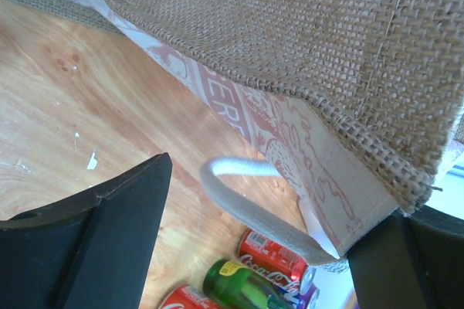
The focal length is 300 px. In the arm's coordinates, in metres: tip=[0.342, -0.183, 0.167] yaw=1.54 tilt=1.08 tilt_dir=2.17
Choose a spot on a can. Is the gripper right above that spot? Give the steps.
Can: at (286, 269)
Going straight down, the gripper lands at: (85, 114)
Error right in the image ≈ 0.200 m
Error up in the image ≈ -0.257 m
Image right, in the arm's axes = (cos(yaw), sin(yaw)) = (cos(1.54), sin(1.54)) = (0.031, 1.000)
Image up, in the arm's axes = (-sin(yaw), cos(yaw)) = (-1.000, 0.031)
Move = error right × image right + error up × image up = 0.200 × (0.031, 1.000) + (-0.257) × (-1.000, 0.031) = (0.263, 0.192) m
Goal = tip + move = (0.342, -0.183) + (0.263, 0.192) = (0.605, 0.009) m
Length of the move = √(0.263² + 0.192²) = 0.326 m
Lined up (within 0.02 m)? 0.326 ≥ 0.02, so no
